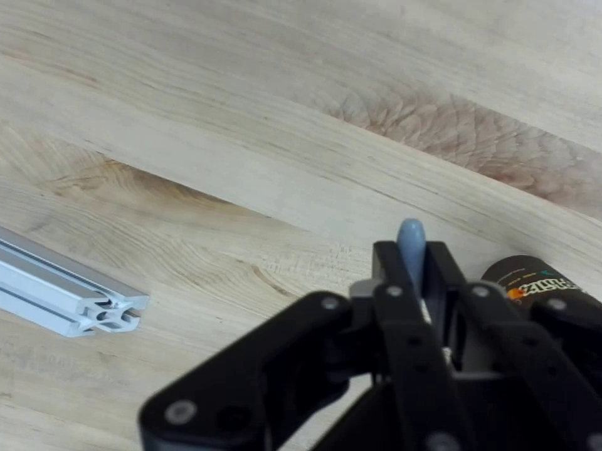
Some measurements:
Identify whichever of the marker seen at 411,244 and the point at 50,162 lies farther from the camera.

point at 50,162

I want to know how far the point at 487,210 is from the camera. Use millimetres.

326

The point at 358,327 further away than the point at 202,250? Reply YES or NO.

NO

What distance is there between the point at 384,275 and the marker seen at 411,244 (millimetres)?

23

